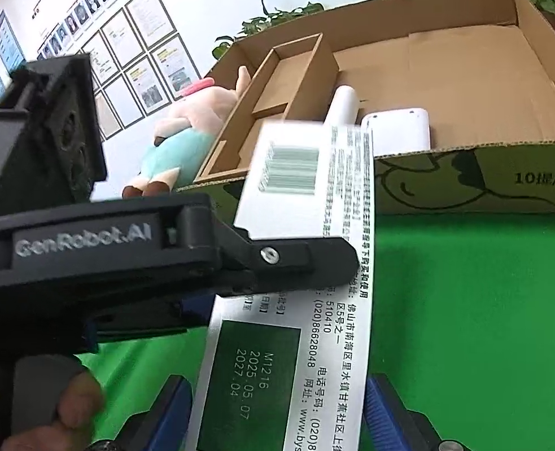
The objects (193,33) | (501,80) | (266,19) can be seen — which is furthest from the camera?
(193,33)

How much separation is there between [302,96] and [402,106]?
0.342 feet

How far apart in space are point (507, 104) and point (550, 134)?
2.27 inches

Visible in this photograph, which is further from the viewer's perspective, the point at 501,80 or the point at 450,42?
the point at 450,42

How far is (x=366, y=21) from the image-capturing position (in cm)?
43.4

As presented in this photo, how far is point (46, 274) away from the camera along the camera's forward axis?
0.061 meters

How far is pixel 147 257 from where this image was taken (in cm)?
6.8

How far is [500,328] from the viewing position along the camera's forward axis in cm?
14.5

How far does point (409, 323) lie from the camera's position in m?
0.173

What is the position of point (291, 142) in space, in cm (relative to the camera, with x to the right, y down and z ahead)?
(0.7, -4.2, 17.0)

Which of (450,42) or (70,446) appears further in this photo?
(450,42)

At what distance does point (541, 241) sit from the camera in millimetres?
179

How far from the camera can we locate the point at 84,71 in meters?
0.124

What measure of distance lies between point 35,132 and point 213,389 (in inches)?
4.45

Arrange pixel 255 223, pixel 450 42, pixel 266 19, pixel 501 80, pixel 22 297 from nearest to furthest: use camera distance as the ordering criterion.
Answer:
pixel 22 297 → pixel 255 223 → pixel 501 80 → pixel 450 42 → pixel 266 19

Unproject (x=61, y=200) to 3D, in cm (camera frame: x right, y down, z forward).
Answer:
(-9.2, -1.5, 12.9)

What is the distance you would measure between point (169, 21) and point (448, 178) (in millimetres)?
1735

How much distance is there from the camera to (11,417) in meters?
0.076

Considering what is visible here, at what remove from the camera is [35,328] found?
0.284ft

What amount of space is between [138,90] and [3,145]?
2.048 metres

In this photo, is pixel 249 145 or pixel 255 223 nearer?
pixel 255 223

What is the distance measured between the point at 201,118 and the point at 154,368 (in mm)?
245

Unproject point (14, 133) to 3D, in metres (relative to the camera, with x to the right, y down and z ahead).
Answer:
(-0.087, -0.036, 0.089)
